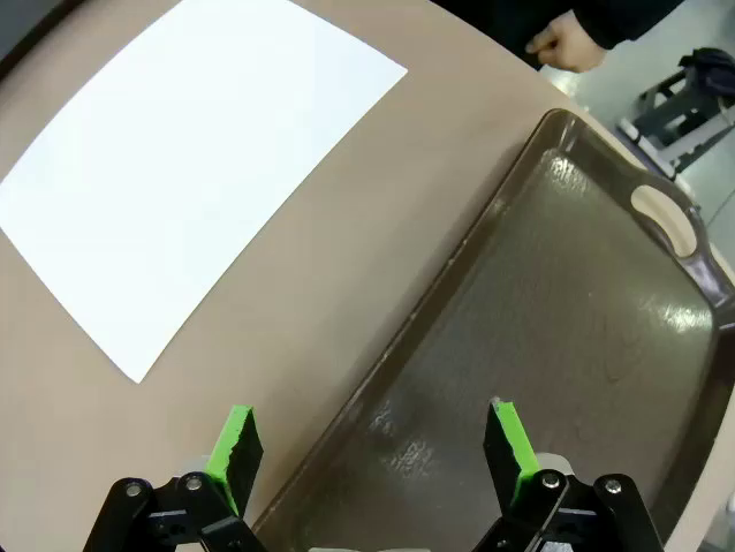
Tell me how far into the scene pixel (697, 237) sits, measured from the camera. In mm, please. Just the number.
287

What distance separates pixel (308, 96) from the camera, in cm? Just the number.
28.3

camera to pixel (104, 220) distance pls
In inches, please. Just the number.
9.6

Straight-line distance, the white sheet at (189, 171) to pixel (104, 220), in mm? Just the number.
69

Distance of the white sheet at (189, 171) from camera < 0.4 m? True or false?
true

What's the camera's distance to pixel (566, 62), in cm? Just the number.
44.6

